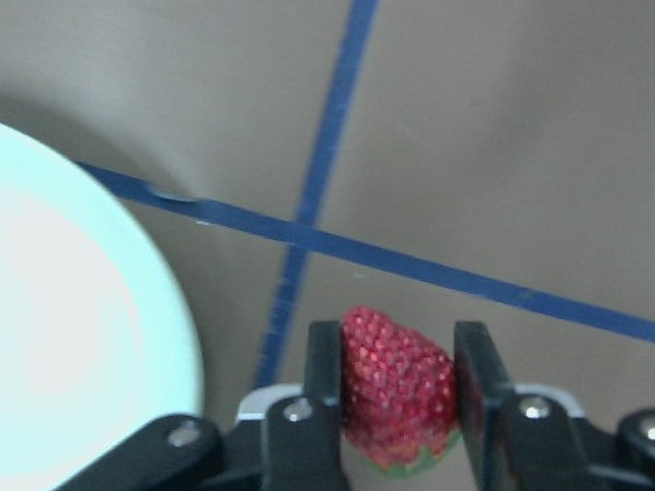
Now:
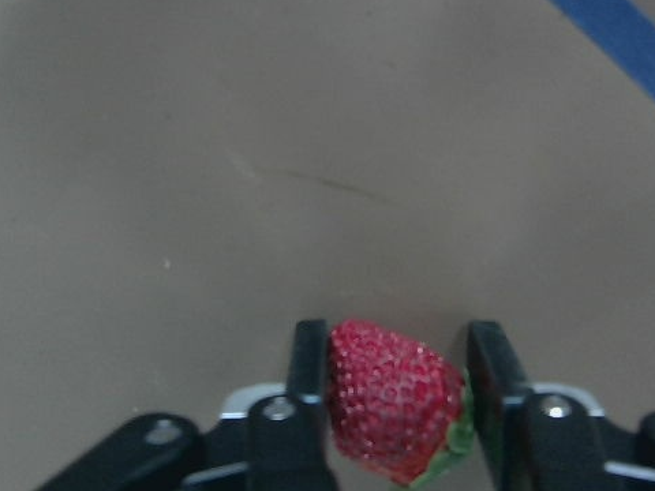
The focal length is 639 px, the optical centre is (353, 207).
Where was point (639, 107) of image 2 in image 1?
[514, 352]
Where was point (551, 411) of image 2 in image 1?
on the gripper
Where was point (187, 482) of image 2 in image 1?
on the gripper
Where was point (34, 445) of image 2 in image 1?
out of view
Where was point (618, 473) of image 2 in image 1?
on the gripper
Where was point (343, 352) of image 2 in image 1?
moved
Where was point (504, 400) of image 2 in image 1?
on the gripper
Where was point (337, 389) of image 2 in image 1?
moved
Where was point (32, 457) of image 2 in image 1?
out of view
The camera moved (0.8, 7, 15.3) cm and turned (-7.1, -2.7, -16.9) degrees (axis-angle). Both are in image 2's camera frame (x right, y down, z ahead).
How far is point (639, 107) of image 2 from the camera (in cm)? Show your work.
In image 1: (514, 352)
Lens distortion: small
Without the rotation = (514, 352) rotated by (7.1, 2.7, 16.9) degrees = (504, 317)
Parallax in y = 317 - 107 = 210 px
Pixels from centre = 317 - 207 = 110 px
Depth = (focal length × move down - pixels from centre × move ahead) / parallax = (639 × 7 - 110 × 15.3) / 210 = (4473 - 1683) / 210 = 2790 / 210 = 13.3 cm
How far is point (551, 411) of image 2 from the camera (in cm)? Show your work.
In image 1: it moves with the camera, so can't triangulate
Estimated depth ≈ 11.0 cm
